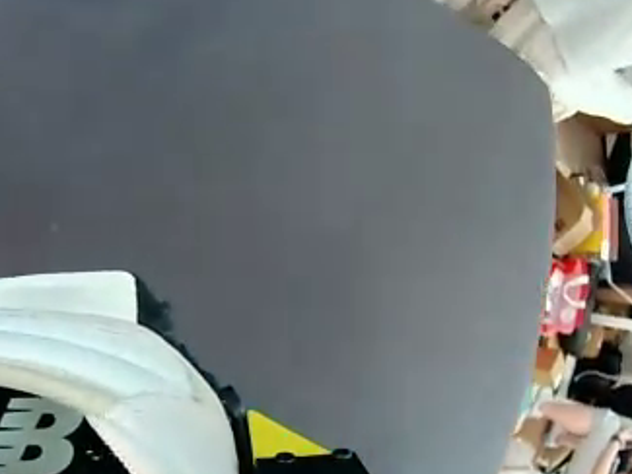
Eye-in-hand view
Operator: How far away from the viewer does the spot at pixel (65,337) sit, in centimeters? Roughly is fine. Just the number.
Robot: 7
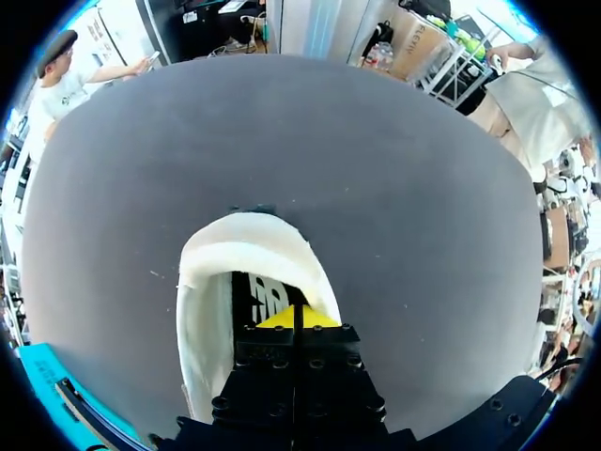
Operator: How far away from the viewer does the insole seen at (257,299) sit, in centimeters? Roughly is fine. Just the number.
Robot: 12
